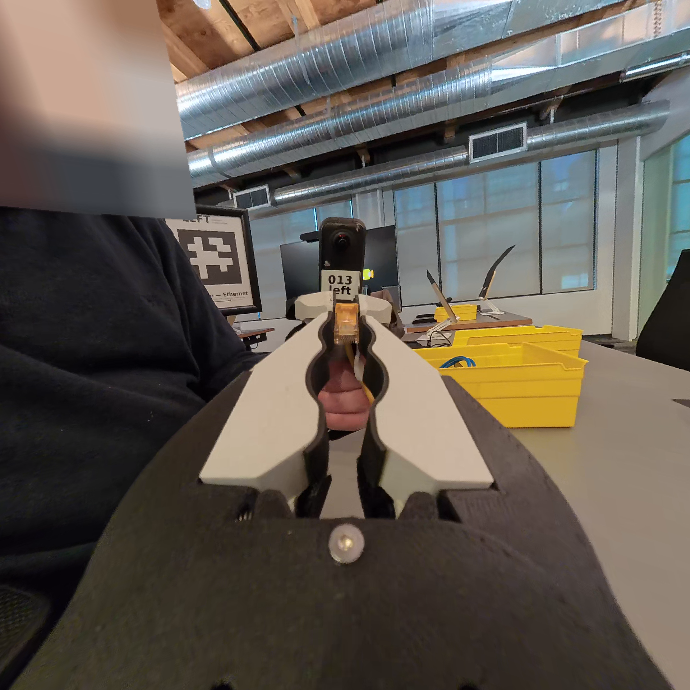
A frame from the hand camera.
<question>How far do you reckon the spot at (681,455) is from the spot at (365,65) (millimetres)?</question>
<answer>approximately 3149 mm</answer>
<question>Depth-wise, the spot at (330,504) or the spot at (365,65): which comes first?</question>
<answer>the spot at (330,504)</answer>
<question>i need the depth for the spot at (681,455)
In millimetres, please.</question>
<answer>approximately 343 mm</answer>
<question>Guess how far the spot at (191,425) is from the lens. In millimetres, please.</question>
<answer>approximately 76 mm</answer>
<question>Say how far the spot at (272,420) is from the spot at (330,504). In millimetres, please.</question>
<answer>approximately 284 mm</answer>
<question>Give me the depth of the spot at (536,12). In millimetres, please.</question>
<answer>approximately 2069 mm</answer>
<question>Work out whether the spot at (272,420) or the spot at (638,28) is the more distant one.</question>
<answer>the spot at (638,28)</answer>
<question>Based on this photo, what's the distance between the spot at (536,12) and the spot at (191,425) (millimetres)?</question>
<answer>approximately 3422 mm</answer>
